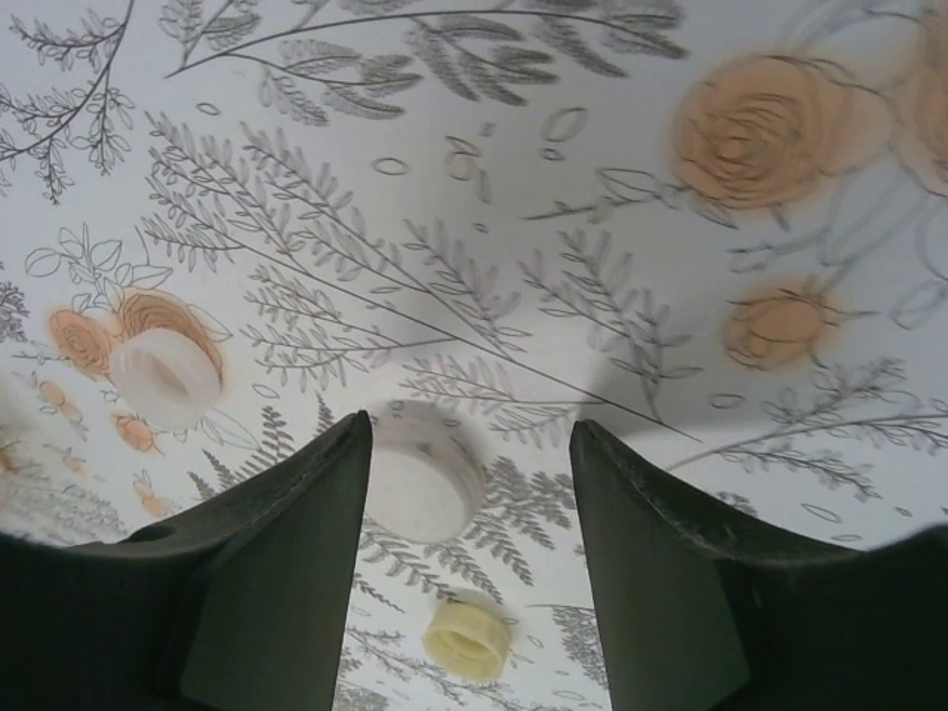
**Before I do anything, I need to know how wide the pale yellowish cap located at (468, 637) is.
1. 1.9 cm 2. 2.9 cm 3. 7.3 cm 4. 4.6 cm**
2

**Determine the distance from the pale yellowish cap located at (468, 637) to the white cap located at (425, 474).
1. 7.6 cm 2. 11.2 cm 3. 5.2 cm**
1

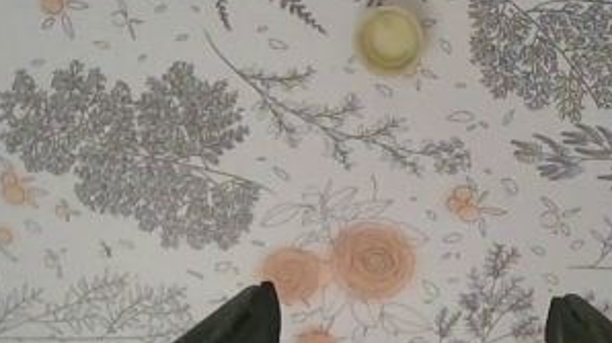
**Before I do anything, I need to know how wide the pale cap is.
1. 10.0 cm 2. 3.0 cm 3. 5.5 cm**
2

